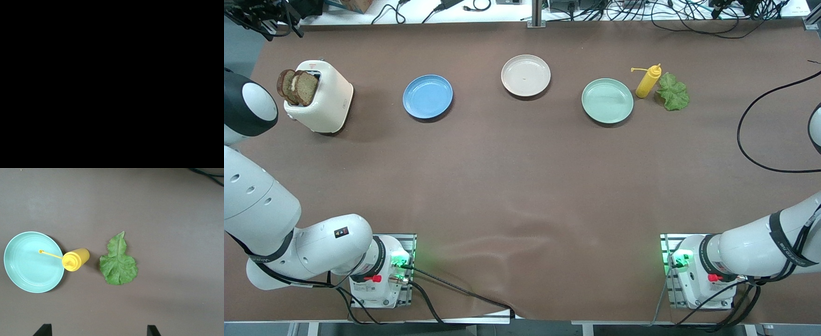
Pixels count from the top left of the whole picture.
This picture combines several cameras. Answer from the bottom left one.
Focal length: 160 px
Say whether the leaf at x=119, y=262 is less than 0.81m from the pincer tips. yes
